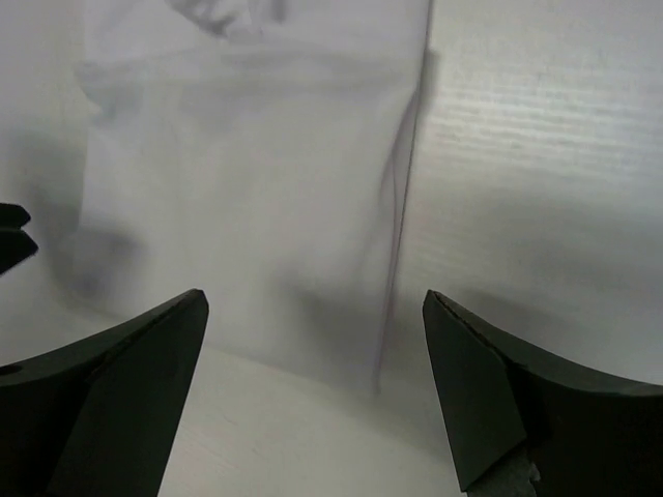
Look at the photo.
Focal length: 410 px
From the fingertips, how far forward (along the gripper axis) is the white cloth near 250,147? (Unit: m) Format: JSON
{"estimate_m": 0.11}
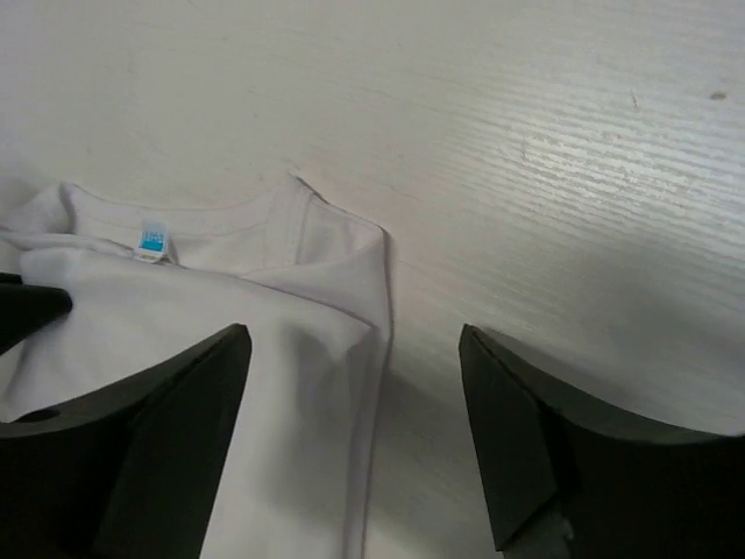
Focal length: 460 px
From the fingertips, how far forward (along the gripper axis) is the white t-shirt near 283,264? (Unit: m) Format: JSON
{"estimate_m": 0.05}
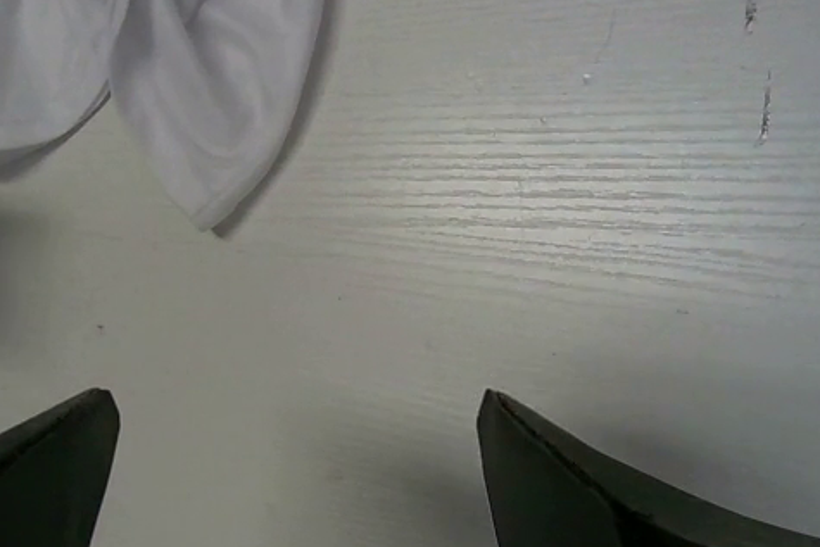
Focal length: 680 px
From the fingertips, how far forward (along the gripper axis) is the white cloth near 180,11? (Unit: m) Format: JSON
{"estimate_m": 0.18}
